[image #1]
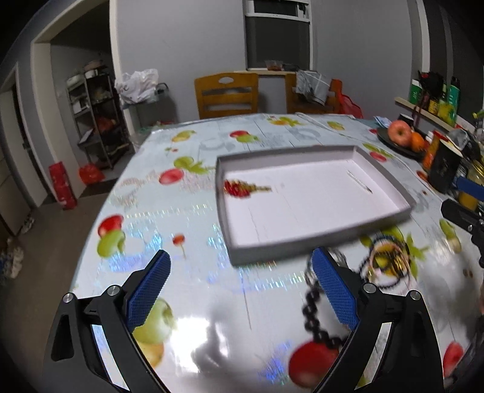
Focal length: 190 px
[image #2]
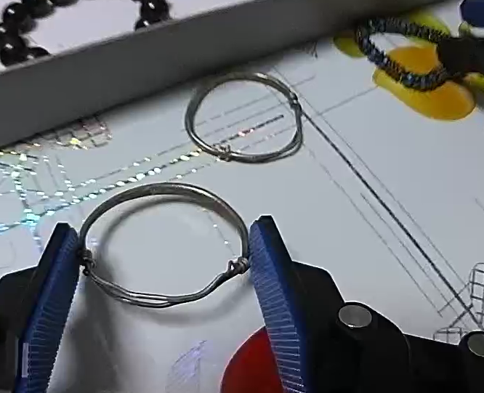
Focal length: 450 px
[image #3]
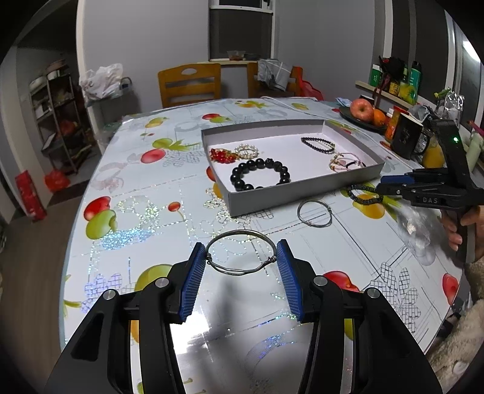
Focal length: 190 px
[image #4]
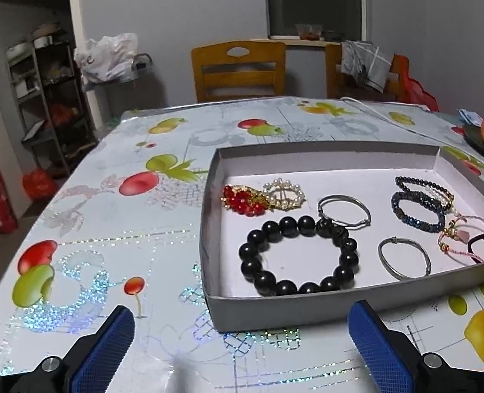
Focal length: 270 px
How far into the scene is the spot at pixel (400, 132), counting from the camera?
Around 428 mm
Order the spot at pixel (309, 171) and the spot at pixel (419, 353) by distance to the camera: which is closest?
The spot at pixel (419, 353)
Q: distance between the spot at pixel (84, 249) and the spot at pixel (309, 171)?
Around 250 mm
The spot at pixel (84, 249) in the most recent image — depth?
Around 216 mm
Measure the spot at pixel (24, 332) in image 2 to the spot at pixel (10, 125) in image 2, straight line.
Around 100 mm
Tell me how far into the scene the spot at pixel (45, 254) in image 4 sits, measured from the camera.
Around 212 mm
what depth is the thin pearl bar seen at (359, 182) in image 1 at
Around 294 mm
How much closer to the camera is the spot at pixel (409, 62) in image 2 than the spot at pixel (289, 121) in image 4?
248 mm
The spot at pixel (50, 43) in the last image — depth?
Around 1595 mm
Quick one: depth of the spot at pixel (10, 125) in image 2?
Around 146 mm
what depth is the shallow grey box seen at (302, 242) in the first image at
Around 183 mm
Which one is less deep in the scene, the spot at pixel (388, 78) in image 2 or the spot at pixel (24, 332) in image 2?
The spot at pixel (24, 332) in image 2
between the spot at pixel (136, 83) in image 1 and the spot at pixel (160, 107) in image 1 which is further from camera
The spot at pixel (160, 107) in image 1
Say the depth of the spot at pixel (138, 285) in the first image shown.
Around 72 mm
